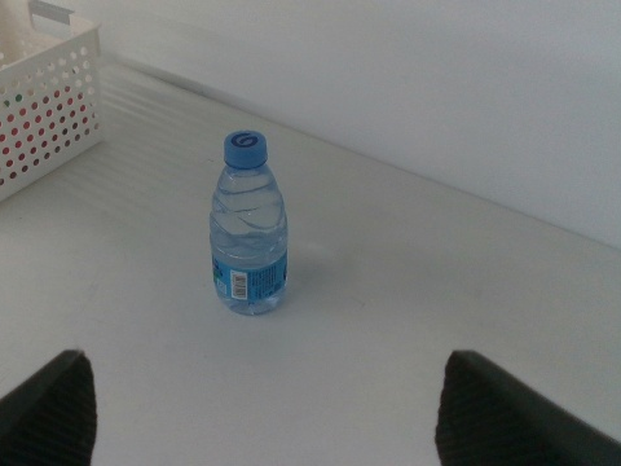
Current distance from fingertips to the bottle?
32.7 cm

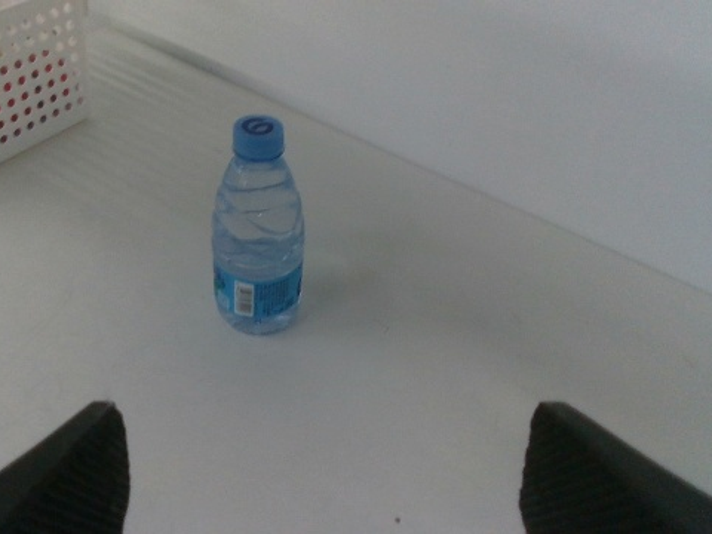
Current distance from fingertips to the bottle?
31.4 cm

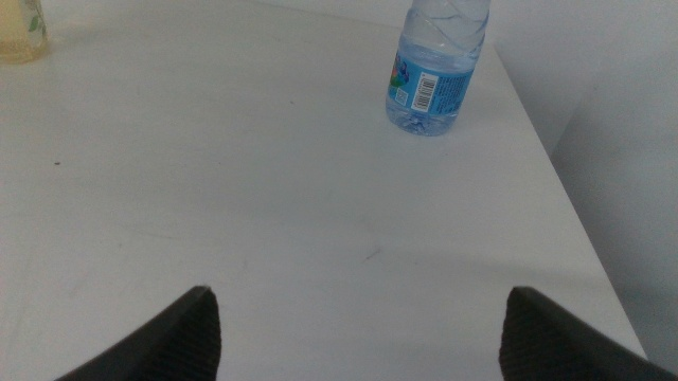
Current distance from fingertips to the yellow bottle?
41.3 cm

